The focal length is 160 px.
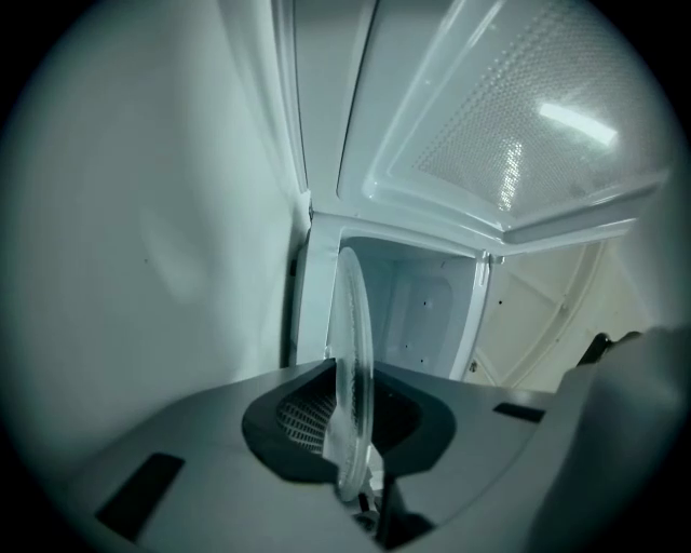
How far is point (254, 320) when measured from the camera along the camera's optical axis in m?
0.096

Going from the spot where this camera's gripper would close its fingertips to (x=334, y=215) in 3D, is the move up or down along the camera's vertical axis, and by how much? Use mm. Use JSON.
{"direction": "up", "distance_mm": 108}

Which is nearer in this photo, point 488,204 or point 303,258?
point 488,204

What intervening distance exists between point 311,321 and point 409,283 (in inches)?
10.91

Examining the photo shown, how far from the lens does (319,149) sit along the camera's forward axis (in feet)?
0.214

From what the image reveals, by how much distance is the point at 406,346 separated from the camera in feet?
1.111

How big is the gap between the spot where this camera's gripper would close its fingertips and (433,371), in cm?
19.7

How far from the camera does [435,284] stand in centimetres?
26.3

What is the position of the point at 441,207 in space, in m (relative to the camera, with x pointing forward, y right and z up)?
(0.106, 0.070, 0.051)

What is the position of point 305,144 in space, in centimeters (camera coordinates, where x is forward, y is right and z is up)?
(6.2, -1.9, 6.1)

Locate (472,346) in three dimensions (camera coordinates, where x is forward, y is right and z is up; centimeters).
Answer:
(17.7, 16.9, -9.3)

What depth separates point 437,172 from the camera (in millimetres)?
77

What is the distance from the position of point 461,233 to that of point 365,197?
0.097 m

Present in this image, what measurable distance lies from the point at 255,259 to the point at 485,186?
0.487ft

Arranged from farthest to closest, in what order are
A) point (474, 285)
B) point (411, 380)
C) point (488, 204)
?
1. point (474, 285)
2. point (488, 204)
3. point (411, 380)

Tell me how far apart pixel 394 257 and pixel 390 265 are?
0.037 m

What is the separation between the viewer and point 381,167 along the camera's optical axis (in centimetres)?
8.1

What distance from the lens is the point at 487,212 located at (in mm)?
99

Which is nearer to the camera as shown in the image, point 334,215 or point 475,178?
point 475,178

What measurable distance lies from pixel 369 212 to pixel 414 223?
0.039 m

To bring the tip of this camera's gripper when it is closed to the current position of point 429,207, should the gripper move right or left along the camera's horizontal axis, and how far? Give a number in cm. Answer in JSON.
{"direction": "right", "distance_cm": 5.2}

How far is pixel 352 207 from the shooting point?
0.117m

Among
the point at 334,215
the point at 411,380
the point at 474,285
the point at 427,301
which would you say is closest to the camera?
the point at 411,380

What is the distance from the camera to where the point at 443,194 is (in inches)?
3.73

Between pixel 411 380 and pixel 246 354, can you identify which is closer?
pixel 411 380

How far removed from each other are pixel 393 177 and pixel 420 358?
1.017 ft

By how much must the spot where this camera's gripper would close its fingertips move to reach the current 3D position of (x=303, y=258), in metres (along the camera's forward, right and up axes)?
(0.037, -0.047, 0.070)
